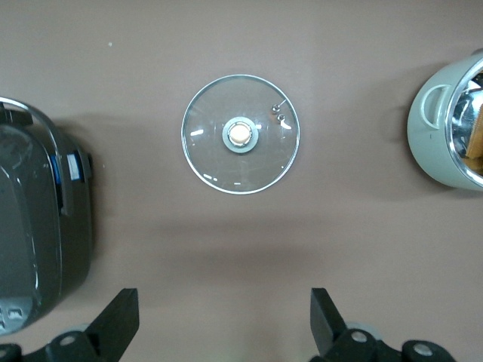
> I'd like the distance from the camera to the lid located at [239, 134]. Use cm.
It's about 54 cm away.
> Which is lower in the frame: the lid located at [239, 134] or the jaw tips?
In the frame, the jaw tips appear lower than the lid located at [239, 134].
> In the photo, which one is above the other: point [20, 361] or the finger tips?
In the photo, the finger tips are above point [20, 361].
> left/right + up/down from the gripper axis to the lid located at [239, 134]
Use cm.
The offset is 0 cm to the right and 12 cm up.
